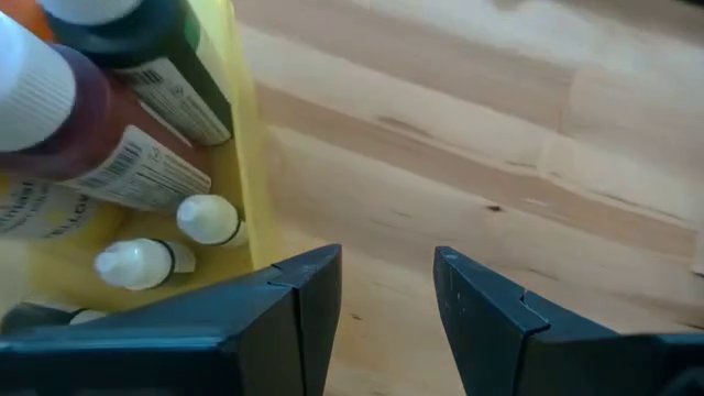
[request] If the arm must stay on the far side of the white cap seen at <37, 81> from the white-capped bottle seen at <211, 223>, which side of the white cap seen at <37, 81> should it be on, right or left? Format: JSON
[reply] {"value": "left"}
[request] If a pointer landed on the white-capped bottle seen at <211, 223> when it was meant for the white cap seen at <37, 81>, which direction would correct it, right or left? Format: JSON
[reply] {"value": "left"}
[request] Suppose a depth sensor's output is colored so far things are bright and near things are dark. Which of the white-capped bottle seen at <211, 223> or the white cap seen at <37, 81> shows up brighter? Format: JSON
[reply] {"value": "the white-capped bottle"}
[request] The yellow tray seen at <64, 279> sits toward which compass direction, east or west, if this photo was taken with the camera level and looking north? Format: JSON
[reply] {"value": "west"}
